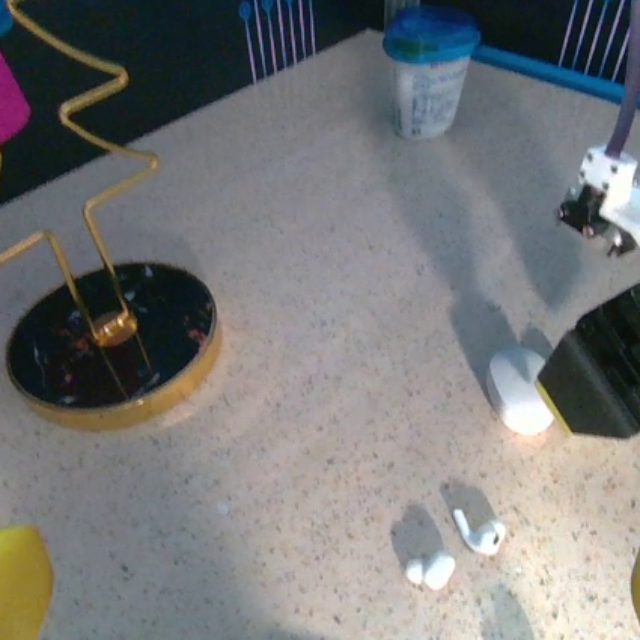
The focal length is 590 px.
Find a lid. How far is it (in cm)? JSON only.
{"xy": [422, 35], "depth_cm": 57.2}
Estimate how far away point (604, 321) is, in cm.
28.1
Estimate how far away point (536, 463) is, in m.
0.371
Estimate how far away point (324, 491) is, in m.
0.363
